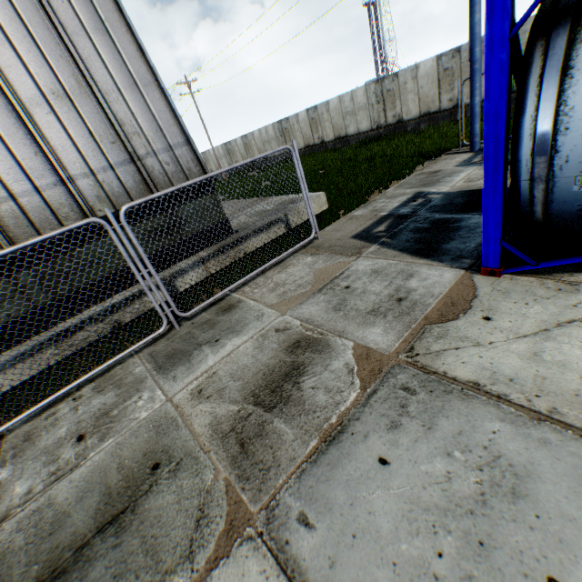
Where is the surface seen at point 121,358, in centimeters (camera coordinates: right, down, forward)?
(-285, 114, 490)

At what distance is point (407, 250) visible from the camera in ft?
17.0

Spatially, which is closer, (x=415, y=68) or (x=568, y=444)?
(x=568, y=444)

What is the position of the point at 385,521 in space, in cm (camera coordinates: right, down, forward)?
(63, 155, 195)

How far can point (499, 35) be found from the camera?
2668mm

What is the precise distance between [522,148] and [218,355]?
14.2 feet

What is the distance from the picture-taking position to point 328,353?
3514 mm

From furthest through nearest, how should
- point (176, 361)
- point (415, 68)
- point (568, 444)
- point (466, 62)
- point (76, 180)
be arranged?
point (415, 68)
point (466, 62)
point (76, 180)
point (176, 361)
point (568, 444)

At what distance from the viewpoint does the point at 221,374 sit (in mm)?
3775

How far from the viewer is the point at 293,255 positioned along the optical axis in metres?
6.64

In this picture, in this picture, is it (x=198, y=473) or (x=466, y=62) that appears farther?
(x=466, y=62)

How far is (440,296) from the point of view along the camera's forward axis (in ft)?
12.5

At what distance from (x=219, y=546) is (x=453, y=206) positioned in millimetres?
6851

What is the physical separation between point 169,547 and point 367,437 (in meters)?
1.74

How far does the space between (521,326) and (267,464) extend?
286cm

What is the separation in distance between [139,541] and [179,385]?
1.72 metres

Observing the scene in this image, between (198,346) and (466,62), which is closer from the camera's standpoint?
(198,346)

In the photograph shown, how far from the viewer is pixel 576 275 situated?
3400 millimetres

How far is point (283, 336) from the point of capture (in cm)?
407

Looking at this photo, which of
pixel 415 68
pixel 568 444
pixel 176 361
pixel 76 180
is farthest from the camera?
pixel 415 68

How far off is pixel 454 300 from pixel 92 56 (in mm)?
8428

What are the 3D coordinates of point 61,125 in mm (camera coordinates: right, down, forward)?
(-4623, -3342, 5859)

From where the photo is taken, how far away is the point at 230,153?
36.1 meters
